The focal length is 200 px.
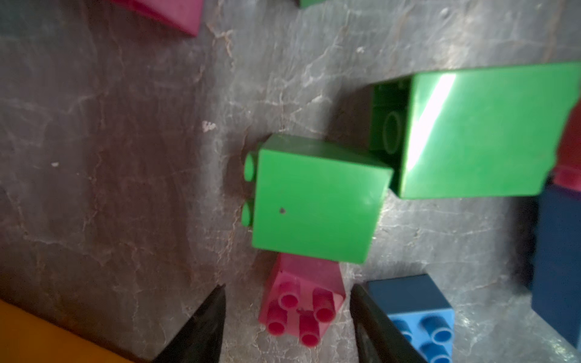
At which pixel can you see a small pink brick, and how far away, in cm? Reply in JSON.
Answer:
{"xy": [301, 310], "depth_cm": 9.2}

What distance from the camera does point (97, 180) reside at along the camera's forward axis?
3.92 inches

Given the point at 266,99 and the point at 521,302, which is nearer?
the point at 266,99

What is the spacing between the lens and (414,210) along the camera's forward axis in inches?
3.73

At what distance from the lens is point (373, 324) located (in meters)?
0.071

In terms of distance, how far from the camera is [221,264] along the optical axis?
0.366 ft

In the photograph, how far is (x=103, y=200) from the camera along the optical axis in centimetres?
10.3

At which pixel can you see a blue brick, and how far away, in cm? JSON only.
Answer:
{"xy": [421, 316], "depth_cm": 9.0}

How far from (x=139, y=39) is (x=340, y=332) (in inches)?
6.65

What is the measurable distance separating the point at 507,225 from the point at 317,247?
0.096 m

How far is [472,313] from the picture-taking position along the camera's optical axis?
0.112m

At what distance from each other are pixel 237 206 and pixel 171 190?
1.28 inches

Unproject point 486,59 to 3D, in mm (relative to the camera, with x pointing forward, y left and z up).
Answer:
(74, -72, 41)

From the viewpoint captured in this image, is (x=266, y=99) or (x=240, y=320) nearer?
(x=266, y=99)

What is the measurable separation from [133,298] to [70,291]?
1.58 inches

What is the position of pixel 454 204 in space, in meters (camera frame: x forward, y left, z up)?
(0.093, -0.075, -0.010)

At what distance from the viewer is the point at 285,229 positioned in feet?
0.215

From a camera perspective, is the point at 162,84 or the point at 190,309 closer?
the point at 162,84

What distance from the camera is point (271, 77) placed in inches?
3.16
